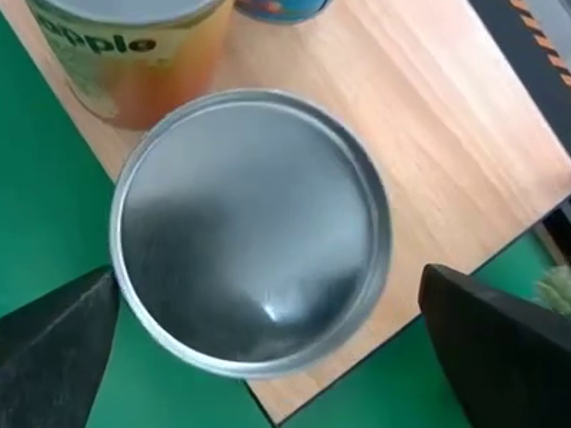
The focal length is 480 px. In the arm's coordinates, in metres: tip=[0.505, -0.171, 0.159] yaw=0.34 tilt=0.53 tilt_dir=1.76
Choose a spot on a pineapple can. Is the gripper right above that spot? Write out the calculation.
Pineapple can: at (126, 19)
Going straight down, the gripper lands at: (277, 293)
Error right in the image ≈ -0.037 m
Error up in the image ≈ 0.063 m
Image right, in the arm's axes = (cos(yaw), sin(yaw)) = (cos(0.34), sin(0.34)) = (0.943, 0.333)
Image up, in the arm's axes = (-sin(yaw), cos(yaw)) = (-0.333, 0.943)
Move = error right * image right + error up * image up = -0.037 * (0.943, 0.333) + 0.063 * (-0.333, 0.943) = (-0.056, 0.047) m
Target = tip + move = (0.505, -0.171) + (-0.056, 0.047) = (0.449, -0.124) m
Length of the move = sqrt((-0.056)^2 + 0.047^2) = 0.073 m
Lined up (within 0.02 m)? 0.073 >= 0.02, so no
